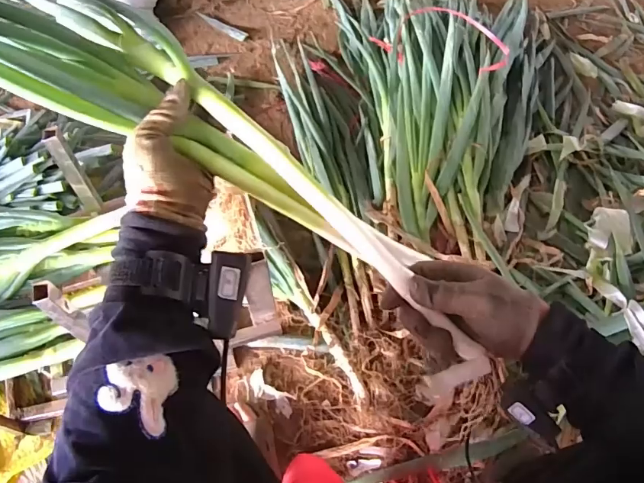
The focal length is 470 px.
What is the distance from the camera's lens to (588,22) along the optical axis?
1.372m

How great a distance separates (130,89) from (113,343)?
0.729 ft

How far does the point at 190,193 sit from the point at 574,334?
338mm

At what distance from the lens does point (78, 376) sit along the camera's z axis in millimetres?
298

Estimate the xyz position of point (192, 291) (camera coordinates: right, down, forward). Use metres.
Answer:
(-0.101, 0.039, 0.353)

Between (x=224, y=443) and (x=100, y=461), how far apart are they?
0.103 metres

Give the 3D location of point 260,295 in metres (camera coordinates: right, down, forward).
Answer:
(-0.088, 0.077, 0.663)

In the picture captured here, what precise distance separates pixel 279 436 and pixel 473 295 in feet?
1.911

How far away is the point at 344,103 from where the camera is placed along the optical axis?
115.7cm

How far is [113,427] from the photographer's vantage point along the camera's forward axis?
279 millimetres

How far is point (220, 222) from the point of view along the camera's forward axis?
2.407 feet

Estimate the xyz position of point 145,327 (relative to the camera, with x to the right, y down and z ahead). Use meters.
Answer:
(-0.121, 0.058, 0.300)

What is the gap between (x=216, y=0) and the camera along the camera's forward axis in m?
1.418

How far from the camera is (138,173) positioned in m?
0.354

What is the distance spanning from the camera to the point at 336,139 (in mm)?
1084

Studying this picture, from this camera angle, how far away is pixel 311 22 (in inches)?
54.00
